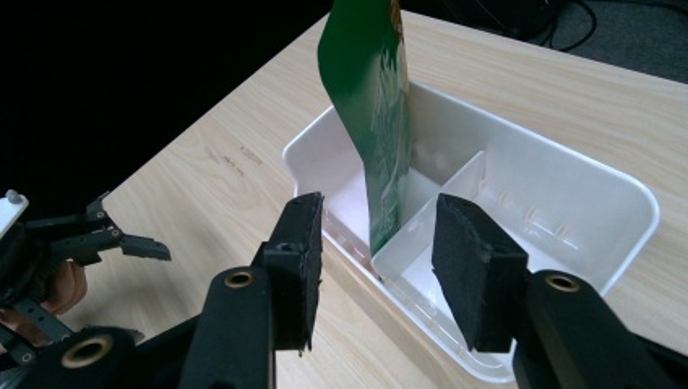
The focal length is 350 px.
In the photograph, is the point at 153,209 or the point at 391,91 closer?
the point at 391,91

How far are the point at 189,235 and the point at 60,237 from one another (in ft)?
0.424

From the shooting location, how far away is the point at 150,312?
1.199 ft

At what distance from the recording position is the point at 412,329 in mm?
279

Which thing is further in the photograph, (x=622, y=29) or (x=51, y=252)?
(x=622, y=29)

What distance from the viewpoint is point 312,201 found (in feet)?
0.310

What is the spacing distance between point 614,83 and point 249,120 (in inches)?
16.45

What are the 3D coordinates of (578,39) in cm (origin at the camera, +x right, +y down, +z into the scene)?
(82.4, -54.3, 122.7)

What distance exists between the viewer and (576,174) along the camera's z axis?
225 mm

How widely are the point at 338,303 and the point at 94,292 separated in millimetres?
298

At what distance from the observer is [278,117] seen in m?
0.467

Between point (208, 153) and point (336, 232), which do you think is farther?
point (208, 153)

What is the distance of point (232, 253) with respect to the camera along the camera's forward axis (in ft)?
1.222

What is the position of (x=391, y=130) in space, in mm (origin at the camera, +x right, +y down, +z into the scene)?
(28, -38, 208)

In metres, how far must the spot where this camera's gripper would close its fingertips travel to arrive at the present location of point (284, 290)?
0.047

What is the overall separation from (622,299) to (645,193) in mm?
99

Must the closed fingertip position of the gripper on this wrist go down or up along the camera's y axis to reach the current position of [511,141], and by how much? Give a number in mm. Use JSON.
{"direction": "up", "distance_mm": 44}

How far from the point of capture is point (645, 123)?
0.312 meters

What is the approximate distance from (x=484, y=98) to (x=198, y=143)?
1.219 ft

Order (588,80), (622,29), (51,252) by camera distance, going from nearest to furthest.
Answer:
(51,252)
(588,80)
(622,29)

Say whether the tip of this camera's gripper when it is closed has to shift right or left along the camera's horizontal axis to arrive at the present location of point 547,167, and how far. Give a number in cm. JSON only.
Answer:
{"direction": "right", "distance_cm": 13.1}

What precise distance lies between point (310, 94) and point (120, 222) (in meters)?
0.298

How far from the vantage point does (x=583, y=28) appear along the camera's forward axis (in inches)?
49.03

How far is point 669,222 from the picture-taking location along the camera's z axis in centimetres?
26.6

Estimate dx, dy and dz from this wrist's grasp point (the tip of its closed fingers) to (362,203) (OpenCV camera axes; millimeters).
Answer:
(10, 3, 242)

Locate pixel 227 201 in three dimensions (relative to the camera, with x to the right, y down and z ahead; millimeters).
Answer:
(-136, 9, 414)

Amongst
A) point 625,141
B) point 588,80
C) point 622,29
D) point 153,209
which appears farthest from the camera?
point 622,29
